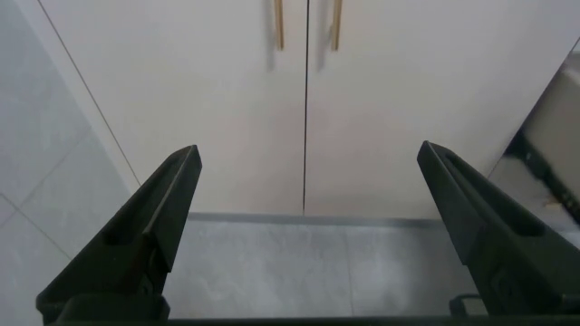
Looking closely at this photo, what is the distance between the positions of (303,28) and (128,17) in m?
0.257

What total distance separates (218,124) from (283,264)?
1.371 ft

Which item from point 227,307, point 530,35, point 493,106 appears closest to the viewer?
point 530,35

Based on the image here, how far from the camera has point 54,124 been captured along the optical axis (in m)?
0.504

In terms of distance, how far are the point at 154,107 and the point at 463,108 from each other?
1.787ft

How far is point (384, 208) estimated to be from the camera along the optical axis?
0.698 metres

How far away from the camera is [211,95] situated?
50.9cm

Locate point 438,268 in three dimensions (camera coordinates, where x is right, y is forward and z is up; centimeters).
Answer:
(38.2, 73.6, -25.3)

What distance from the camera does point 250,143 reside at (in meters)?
0.581

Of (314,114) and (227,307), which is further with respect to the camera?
(227,307)

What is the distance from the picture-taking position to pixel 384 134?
1.780ft

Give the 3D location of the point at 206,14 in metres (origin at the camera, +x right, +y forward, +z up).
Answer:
(-0.116, 0.414, 0.221)

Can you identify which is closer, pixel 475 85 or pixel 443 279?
pixel 475 85

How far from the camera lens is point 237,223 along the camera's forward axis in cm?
86.8

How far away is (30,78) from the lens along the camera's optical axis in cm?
45.7

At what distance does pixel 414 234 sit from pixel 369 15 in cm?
61.4

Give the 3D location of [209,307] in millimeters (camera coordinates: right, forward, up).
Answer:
(-185, 695, -330)

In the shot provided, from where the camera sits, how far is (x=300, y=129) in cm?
54.9

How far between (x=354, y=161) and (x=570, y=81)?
1.157ft

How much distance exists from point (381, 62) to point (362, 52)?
0.114 feet

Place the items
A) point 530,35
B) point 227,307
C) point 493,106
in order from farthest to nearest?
point 227,307 → point 493,106 → point 530,35

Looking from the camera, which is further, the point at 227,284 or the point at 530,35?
the point at 227,284

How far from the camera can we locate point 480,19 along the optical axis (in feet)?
1.286
